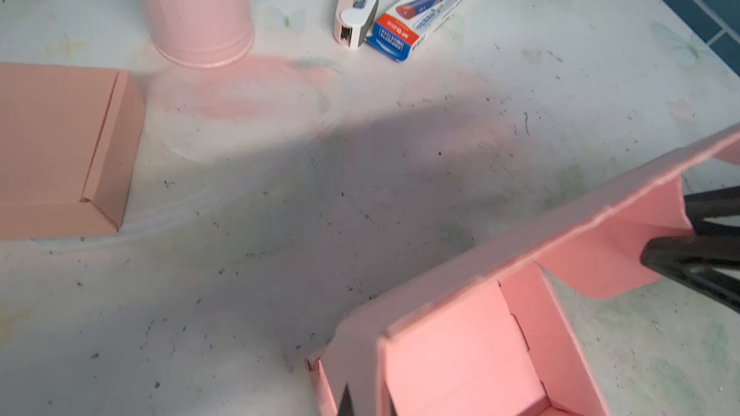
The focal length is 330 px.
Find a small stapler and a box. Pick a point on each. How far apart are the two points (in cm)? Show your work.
Small stapler: at (354, 17), depth: about 34.0 cm
Box: at (19, 138), depth: about 21.2 cm
Offset in the image plane: about 24.8 cm
Depth offset = 34.0 - 21.2 = 12.8 cm
Total distance = sqrt(offset in the image plane^2 + depth offset^2) = sqrt(24.8^2 + 12.8^2) = 27.9 cm
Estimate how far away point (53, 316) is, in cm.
21.0
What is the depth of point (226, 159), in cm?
27.7
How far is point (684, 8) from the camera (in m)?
0.57
